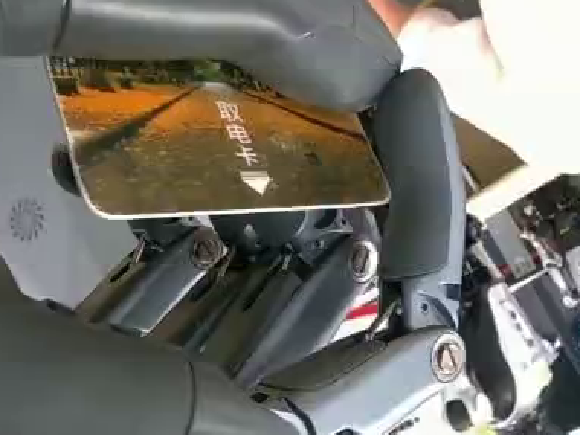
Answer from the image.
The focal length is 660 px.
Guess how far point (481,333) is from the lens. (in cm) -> 186.7 cm
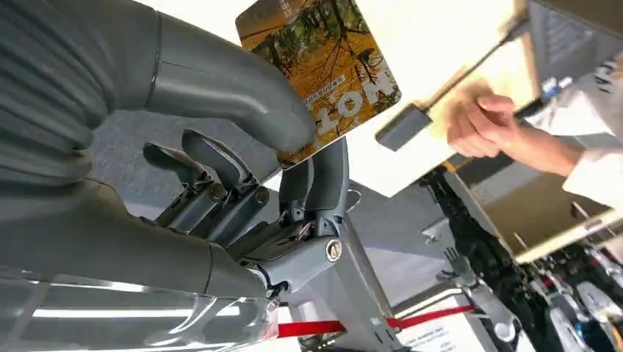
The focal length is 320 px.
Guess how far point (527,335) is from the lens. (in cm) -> 150.8 cm
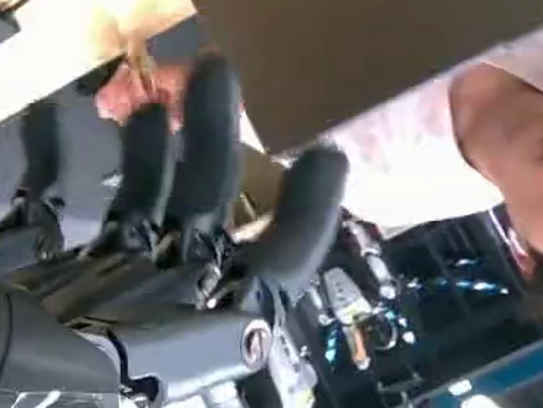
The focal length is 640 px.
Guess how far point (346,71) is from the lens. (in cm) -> 33.1 cm
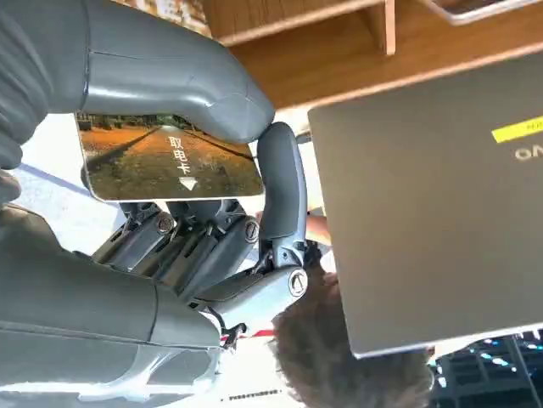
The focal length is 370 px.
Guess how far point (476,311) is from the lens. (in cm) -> 22.8 cm
